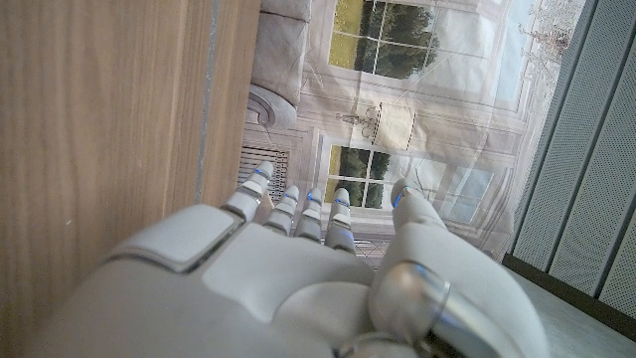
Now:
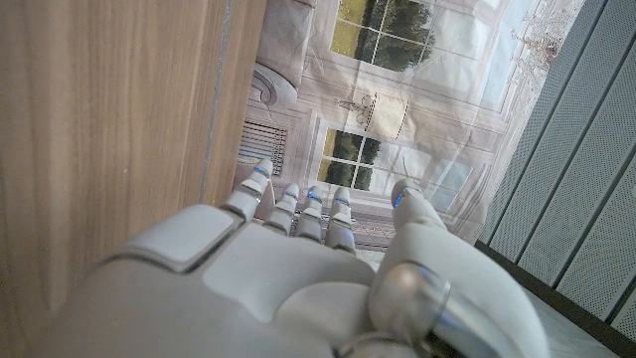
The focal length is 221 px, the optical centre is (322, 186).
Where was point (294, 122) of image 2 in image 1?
[296, 143]
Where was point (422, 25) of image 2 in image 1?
[424, 28]
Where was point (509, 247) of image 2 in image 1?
[535, 254]
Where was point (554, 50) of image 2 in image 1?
[564, 42]
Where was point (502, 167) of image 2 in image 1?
[525, 169]
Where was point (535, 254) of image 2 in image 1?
[565, 261]
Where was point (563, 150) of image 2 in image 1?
[580, 146]
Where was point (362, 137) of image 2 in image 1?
[369, 152]
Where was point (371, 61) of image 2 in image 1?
[372, 70]
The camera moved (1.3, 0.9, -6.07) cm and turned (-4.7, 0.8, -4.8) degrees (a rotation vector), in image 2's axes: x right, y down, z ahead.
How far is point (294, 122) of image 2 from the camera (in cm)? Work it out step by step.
In image 1: (296, 143)
Lens distortion: small
Corrected for the turn = (296, 143) rotated by (4.7, -0.8, 4.8) degrees = (297, 122)
Disparity in x = 297 − 294 = 3 px, too small to triangulate
Depth ≈ 67.2 cm
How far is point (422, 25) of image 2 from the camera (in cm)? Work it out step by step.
In image 1: (424, 28)
Lens distortion: small, but non-square pixels can throw off triangulation
Depth ≈ 59.2 cm
